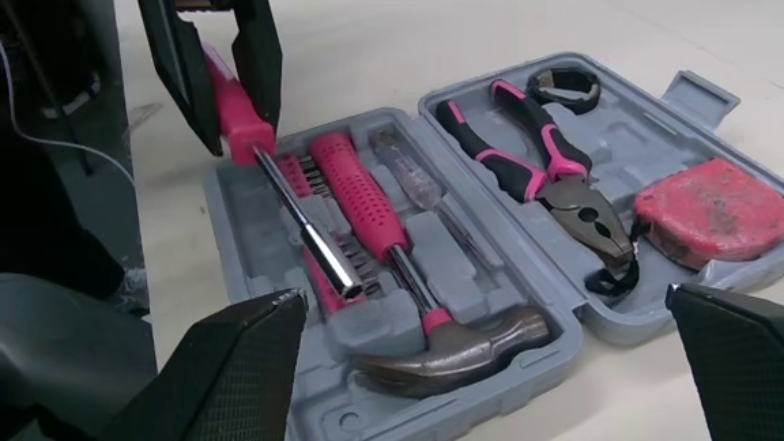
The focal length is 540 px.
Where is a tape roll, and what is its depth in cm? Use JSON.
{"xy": [565, 86], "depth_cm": 34.9}
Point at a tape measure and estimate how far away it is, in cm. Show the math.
Position in the image: (713, 213)
Edge pixels: (649, 240), (778, 192)
Span in pixels = √((778 − 649)² + (240 − 192)²) = 138 px
Real span ≈ 6.2 cm
Depth = focal length × real span ÷ span in pixels = 540 × 6.2 ÷ 138 = 24.3 cm
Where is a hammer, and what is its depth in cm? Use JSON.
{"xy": [366, 213], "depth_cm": 26.0}
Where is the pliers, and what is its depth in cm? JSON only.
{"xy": [546, 177], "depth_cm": 27.7}
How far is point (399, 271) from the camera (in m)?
0.237
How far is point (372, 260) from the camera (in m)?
0.247
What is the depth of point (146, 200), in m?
0.311
